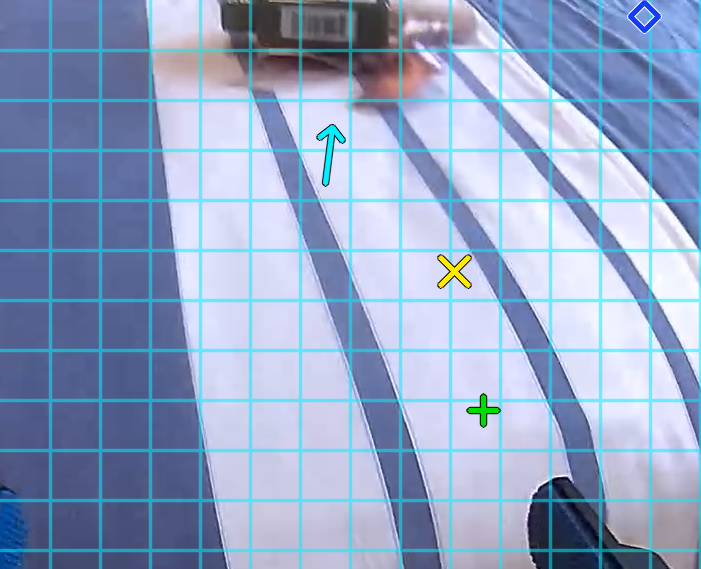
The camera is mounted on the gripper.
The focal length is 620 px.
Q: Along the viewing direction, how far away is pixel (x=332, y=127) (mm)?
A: Approx. 256 millimetres
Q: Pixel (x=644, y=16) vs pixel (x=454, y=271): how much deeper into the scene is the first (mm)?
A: Approx. 249 millimetres
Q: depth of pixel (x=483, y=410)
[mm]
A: Approx. 169 millimetres
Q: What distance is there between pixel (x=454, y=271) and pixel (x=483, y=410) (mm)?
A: Approx. 52 millimetres
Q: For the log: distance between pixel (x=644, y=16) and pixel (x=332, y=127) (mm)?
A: Approx. 364 millimetres
